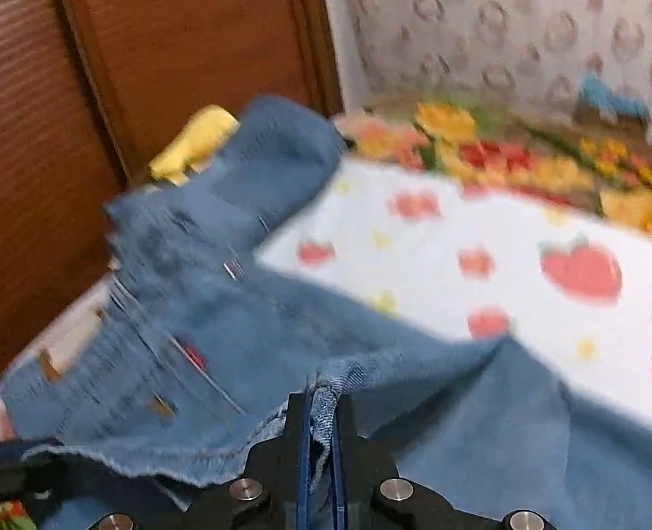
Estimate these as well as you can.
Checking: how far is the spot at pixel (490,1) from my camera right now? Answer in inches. approximately 58.9 in
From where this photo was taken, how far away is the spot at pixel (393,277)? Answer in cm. approximately 35.7 cm
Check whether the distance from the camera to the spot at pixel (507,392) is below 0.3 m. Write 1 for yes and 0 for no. 1
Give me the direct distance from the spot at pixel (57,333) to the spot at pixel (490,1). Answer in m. approximately 1.924 m
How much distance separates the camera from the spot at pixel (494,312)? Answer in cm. approximately 31.3 cm
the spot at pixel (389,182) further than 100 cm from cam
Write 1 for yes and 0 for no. 0
